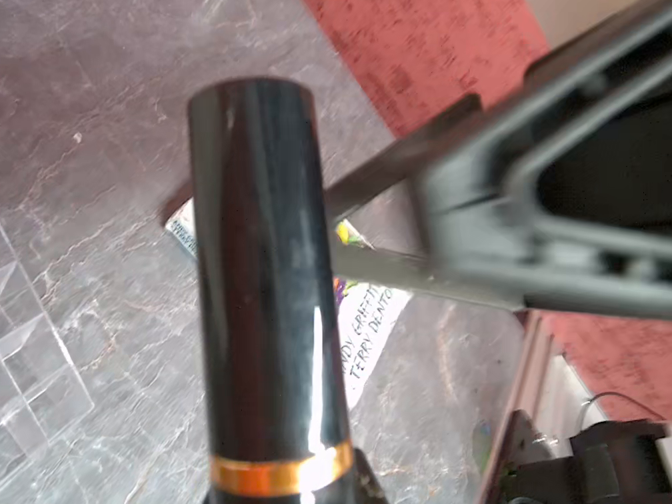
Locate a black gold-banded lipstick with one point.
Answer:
(269,269)

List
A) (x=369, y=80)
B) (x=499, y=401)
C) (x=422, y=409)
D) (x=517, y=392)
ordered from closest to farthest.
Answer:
(x=422, y=409) < (x=499, y=401) < (x=517, y=392) < (x=369, y=80)

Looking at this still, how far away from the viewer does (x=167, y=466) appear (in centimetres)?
26.5

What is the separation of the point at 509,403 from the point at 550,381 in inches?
5.05

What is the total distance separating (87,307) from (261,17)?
1.396ft

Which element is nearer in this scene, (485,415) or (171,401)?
(171,401)

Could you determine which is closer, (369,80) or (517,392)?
(517,392)

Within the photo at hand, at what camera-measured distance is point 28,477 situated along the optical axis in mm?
217

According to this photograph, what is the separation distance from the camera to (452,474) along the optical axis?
44.2 centimetres

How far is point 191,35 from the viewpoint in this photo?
0.442 meters

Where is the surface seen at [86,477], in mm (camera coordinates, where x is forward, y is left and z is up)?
(234, 132, -110)

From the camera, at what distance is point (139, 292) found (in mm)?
294

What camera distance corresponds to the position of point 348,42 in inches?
28.33

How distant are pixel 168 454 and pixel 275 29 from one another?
1.578ft

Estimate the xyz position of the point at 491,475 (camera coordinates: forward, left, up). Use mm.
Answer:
(482, -151, -206)

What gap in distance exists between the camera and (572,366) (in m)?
0.742

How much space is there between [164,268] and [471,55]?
1.744 ft

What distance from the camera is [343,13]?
0.707 m
